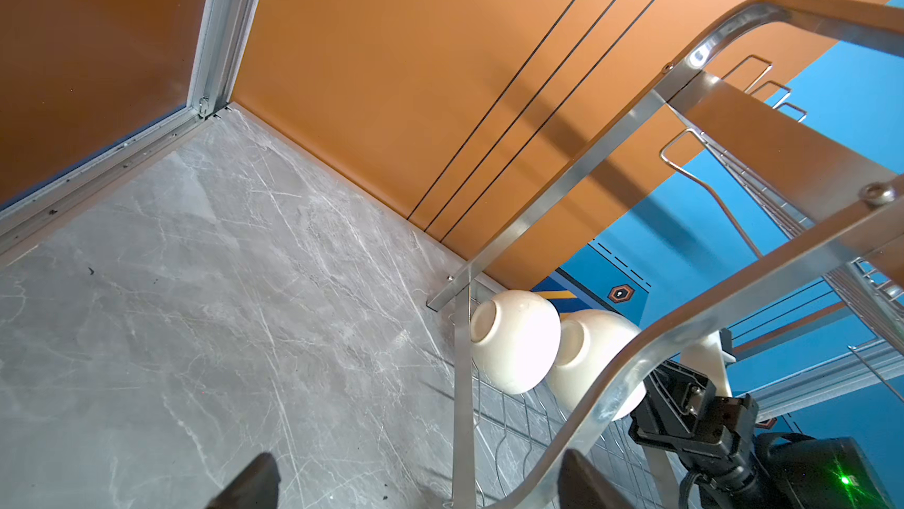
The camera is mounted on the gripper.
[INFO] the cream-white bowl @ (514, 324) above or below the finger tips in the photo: above
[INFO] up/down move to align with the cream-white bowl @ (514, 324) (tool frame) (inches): down by 5.1
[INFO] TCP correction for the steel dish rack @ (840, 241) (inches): right by 7.0, then up by 1.2
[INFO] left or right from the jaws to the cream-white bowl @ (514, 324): right
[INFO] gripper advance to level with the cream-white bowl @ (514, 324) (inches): 9.8
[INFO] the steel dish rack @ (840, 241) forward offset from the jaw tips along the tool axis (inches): 3.0
